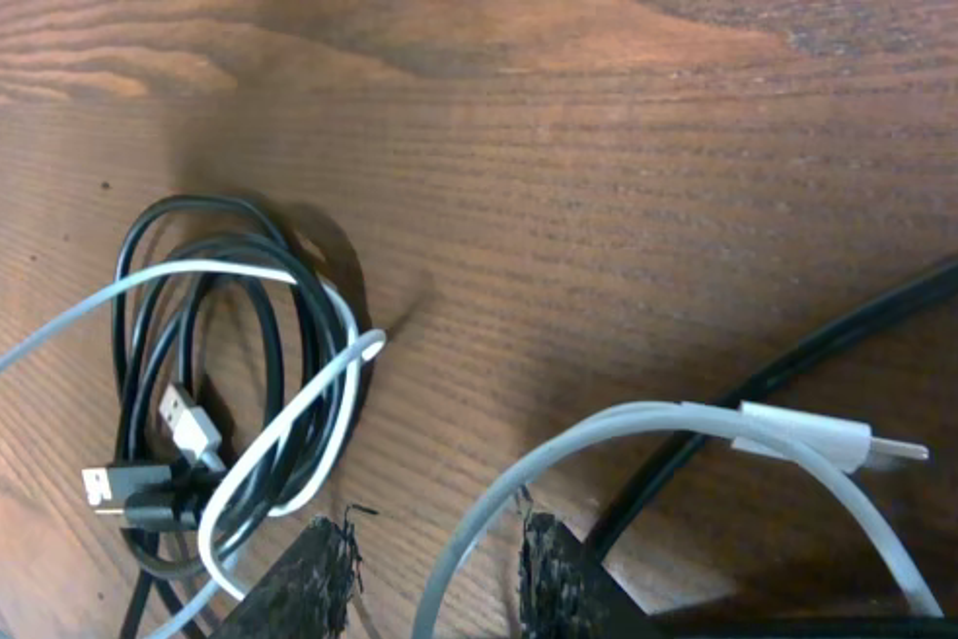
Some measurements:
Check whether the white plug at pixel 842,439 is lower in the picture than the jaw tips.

no

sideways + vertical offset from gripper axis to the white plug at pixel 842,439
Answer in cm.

6.1 cm to the right, then 2.2 cm up

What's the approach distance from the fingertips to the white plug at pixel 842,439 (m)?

0.005 m

